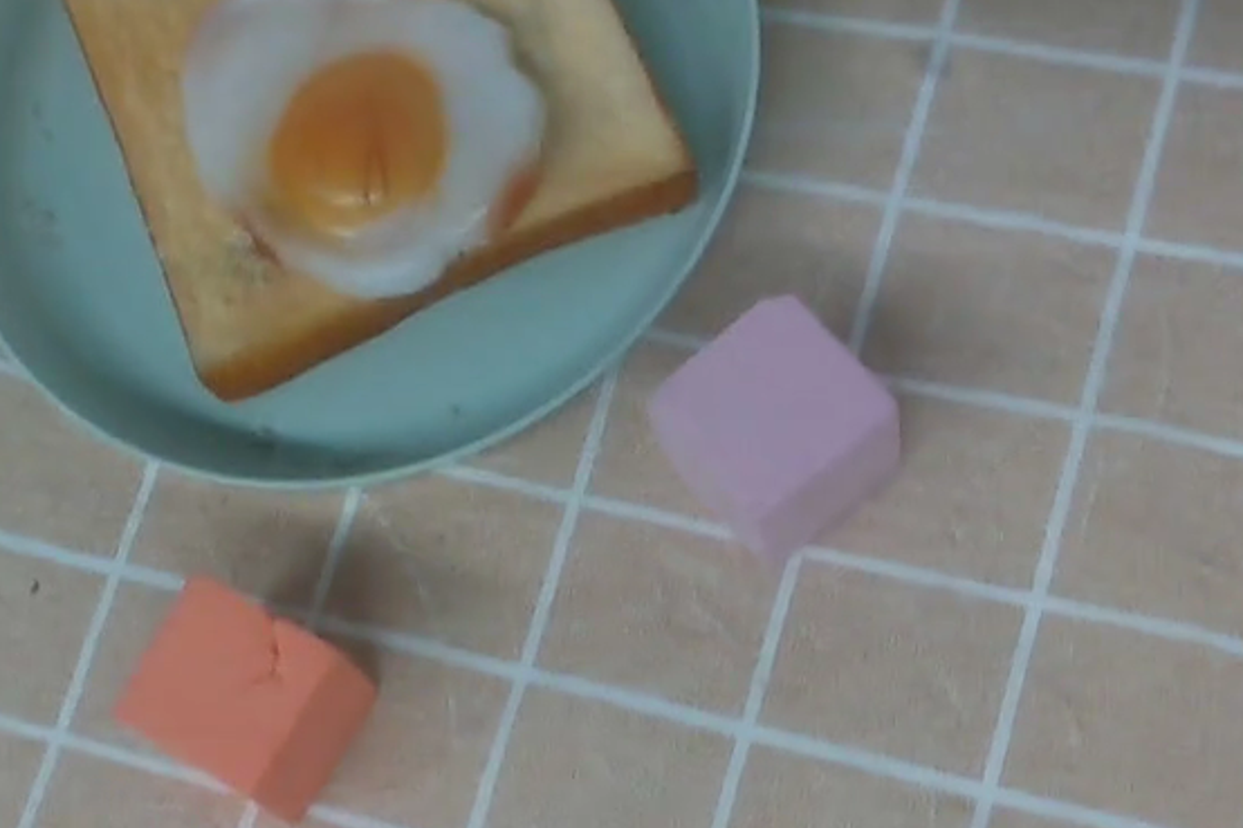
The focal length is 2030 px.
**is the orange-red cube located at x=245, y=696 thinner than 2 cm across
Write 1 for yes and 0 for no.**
0

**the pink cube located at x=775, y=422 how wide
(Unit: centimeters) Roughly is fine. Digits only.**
4

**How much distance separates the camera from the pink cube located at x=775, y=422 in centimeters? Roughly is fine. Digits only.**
40

